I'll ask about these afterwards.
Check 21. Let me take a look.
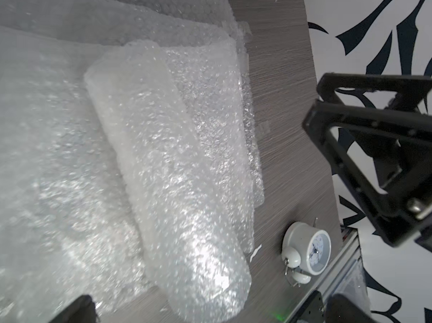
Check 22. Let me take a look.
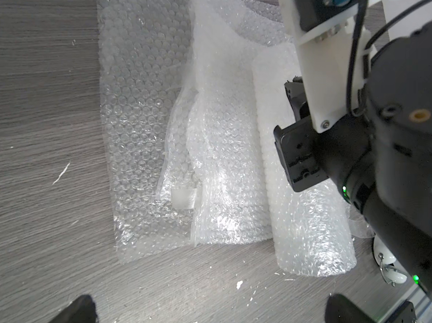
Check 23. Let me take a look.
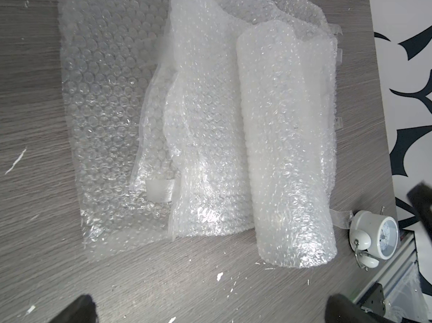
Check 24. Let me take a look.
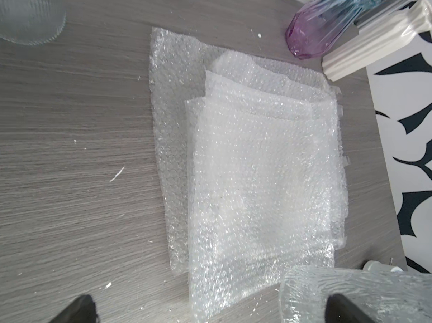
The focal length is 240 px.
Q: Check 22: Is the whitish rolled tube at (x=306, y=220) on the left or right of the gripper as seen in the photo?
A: right
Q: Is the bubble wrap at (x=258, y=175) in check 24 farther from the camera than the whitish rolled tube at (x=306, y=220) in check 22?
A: yep
